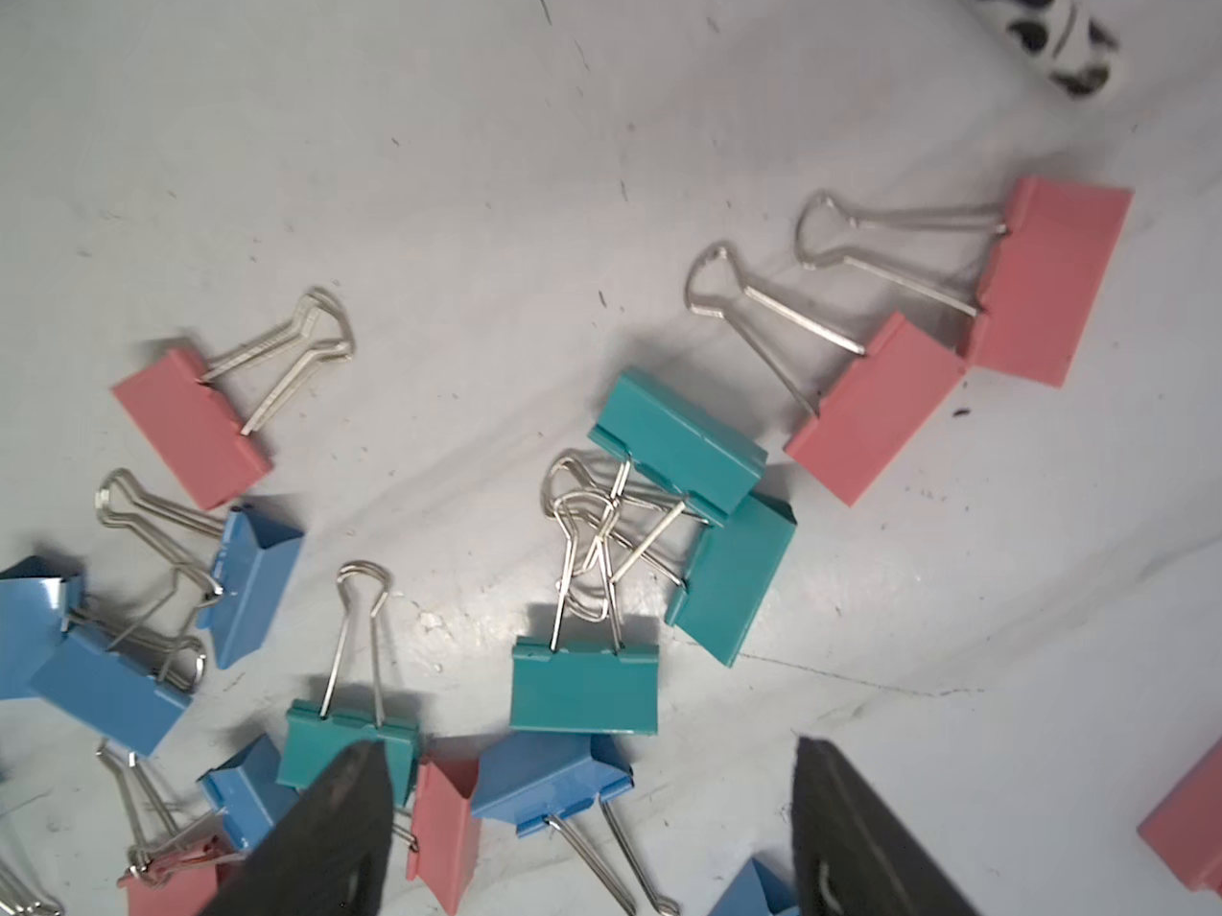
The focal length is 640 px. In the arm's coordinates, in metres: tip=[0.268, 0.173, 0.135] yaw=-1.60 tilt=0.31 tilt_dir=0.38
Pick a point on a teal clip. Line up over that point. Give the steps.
Teal clip: at (584, 692)
Spot straight below the gripper: (641, 503)
Error right in the picture ≈ -0.017 m
Error up in the picture ≈ -0.061 m
Picture right, in the arm's axes = (cos(yaw), sin(yaw)) = (cos(-1.60), sin(-1.60)) = (-0.029, -1.000)
Picture up, in the arm's axes = (-sin(yaw), cos(yaw)) = (1.000, -0.029)
Move = error right * picture right + error up * picture up = -0.017 * (-0.029, -1.000) + (-0.061) * (1.000, -0.029) = (-0.061, 0.019) m
New position = tip + move = (0.268, 0.173) + (-0.061, 0.019) = (0.207, 0.192) m
Length of the move = sqrt((-0.061)^2 + 0.019^2) = 0.064 m
Lined up before the move (within 0.02 m)? 0.064 >= 0.02, so no
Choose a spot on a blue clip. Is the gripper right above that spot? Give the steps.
Blue clip: at (552, 773)
Spot straight below the gripper: (641, 503)
Error right in the picture ≈ -0.027 m
Error up in the picture ≈ -0.089 m
Picture right, in the arm's axes = (cos(yaw), sin(yaw)) = (cos(-1.60), sin(-1.60)) = (-0.029, -1.000)
Picture up, in the arm's axes = (-sin(yaw), cos(yaw)) = (1.000, -0.029)
Move = error right * picture right + error up * picture up = -0.027 * (-0.029, -1.000) + (-0.089) * (1.000, -0.029) = (-0.088, 0.030) m
New position = tip + move = (0.268, 0.173) + (-0.088, 0.030) = (0.180, 0.203) m
Length of the move = sqrt((-0.088)^2 + 0.030^2) = 0.093 m
Lined up (within 0.02 m)? 0.093 >= 0.02, so no
